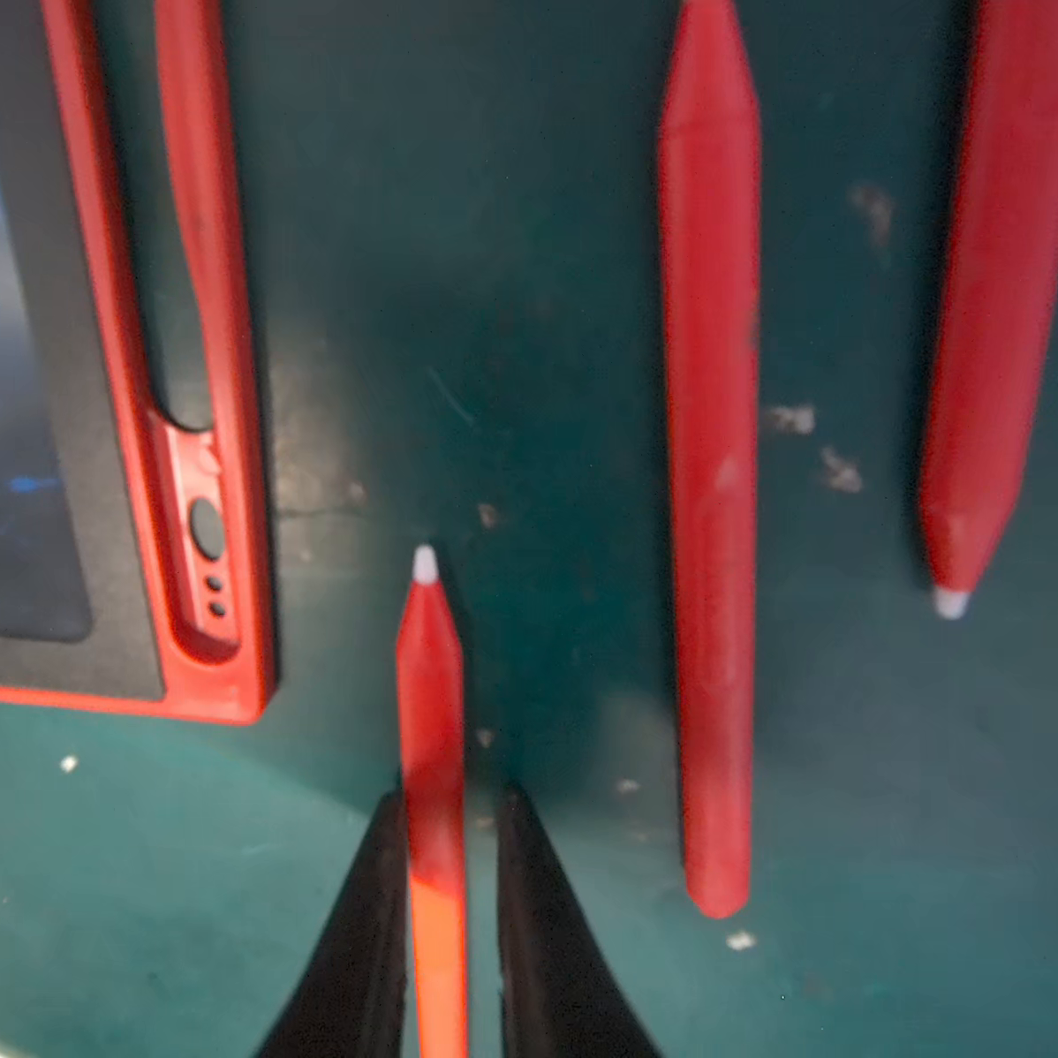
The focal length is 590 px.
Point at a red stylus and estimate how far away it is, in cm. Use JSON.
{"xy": [1036, 36], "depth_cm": 5.3}
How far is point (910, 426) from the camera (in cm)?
6.8
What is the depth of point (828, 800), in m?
0.087
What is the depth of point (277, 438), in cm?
7.6
